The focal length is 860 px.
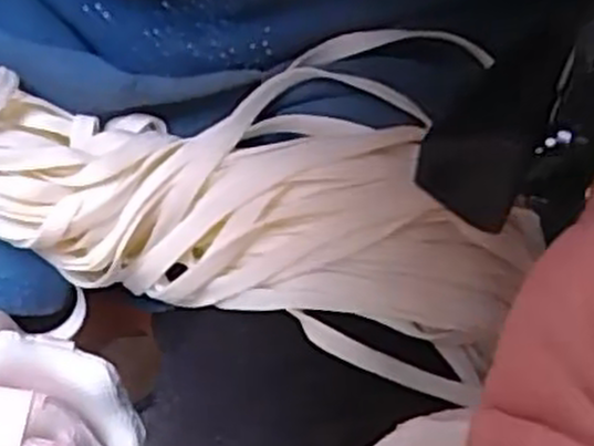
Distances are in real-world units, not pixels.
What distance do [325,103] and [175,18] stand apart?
0.229 feet

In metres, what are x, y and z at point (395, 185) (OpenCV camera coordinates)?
(0.034, -0.013, 0.316)

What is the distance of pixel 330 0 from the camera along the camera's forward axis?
0.343 m

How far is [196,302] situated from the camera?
33.1 centimetres

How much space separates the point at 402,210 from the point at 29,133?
144mm

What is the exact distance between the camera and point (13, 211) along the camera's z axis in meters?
0.321

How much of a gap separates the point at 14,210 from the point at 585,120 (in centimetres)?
20.1

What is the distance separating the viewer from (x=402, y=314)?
1.048ft

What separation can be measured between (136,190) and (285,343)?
0.081 m

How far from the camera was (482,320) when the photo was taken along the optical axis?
1.067 ft

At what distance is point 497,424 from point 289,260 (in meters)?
0.116

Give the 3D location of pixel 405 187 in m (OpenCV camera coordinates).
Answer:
(0.038, -0.012, 0.315)

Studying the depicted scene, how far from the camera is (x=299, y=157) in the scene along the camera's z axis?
32.5 centimetres

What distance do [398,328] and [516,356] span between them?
0.107m

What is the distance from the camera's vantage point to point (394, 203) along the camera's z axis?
1.027 feet

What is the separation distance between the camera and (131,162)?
0.329 meters

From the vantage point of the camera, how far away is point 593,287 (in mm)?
201

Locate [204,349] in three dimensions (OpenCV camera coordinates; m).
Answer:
(-0.036, 0.048, 0.326)
